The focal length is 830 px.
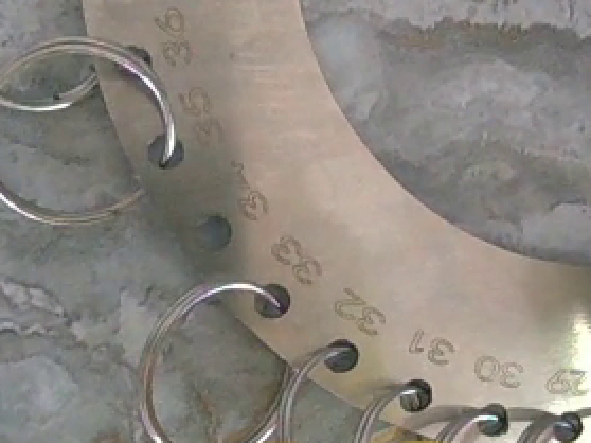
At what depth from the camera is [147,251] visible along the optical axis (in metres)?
0.106

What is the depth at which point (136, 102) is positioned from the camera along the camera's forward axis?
0.106m

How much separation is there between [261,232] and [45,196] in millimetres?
27

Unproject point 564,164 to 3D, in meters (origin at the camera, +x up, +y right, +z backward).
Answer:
(0.008, 0.039, -0.117)

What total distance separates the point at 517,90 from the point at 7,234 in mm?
71

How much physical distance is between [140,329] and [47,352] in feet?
0.037

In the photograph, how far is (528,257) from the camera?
0.115 metres

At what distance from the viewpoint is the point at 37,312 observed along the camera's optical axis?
103 millimetres

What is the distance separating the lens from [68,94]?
104 mm

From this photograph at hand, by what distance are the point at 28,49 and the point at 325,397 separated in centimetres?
5.8

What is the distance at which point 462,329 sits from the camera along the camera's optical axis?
4.46 inches

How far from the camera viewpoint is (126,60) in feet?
0.345

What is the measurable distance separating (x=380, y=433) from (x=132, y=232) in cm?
4.2

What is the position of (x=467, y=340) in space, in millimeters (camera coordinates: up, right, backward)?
(-16, 23, -113)

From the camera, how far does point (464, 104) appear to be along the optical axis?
11.4 cm

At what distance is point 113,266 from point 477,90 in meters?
0.055

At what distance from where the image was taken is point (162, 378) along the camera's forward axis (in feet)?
0.349

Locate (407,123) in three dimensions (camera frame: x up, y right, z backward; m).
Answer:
(0.013, 0.015, -0.113)
